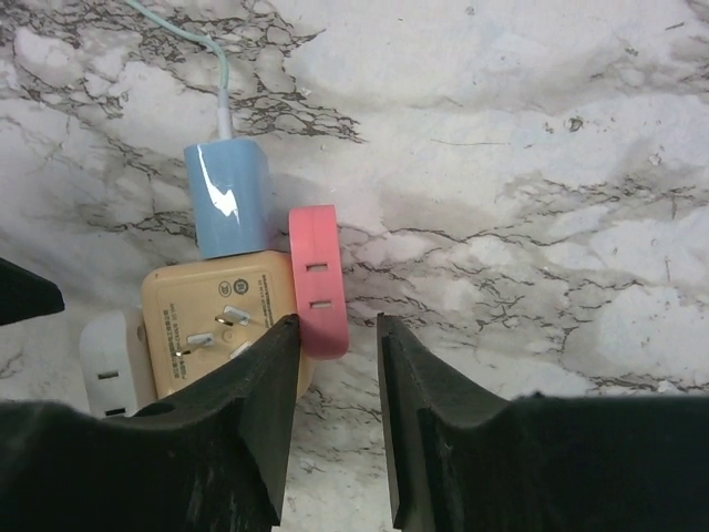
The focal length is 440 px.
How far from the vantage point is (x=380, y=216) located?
8.39 inches

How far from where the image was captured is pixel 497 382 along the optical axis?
0.21 meters

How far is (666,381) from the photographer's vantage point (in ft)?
0.68

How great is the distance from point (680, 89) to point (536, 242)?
0.328 feet

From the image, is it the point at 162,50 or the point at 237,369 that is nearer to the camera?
the point at 237,369

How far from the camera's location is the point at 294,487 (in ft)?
0.71

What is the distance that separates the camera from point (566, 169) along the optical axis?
20.9 cm

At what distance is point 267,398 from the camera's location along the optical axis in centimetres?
9.3

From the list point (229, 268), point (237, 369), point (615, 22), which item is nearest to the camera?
point (237, 369)

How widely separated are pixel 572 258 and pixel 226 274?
0.525 ft

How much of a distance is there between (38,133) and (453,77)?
0.21 m

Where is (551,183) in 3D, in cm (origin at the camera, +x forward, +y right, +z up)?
(20.9, 9.3, 4.1)

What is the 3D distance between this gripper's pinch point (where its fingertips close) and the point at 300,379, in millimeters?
25

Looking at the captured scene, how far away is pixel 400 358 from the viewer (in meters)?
0.10

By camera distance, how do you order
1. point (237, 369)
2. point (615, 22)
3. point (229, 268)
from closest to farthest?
point (237, 369) → point (229, 268) → point (615, 22)

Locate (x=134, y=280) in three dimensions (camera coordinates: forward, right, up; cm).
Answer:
(21.9, -11.4, -0.6)

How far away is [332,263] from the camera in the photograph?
14.7 cm

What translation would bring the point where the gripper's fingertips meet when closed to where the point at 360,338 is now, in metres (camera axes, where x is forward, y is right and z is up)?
(0.065, 0.007, -0.015)

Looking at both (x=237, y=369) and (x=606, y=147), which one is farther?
(x=606, y=147)

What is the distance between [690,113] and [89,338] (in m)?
0.28

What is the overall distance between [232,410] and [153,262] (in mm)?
169

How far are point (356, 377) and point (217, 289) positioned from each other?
8.9cm

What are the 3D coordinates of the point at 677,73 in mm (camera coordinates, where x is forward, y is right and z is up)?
(206, 153, 94)

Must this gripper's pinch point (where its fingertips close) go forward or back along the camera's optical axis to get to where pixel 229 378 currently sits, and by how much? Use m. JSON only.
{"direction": "back", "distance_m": 0.058}

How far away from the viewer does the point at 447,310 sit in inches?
8.36

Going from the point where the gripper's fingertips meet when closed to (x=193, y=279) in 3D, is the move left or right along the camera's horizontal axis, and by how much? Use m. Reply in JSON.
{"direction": "left", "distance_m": 0.054}
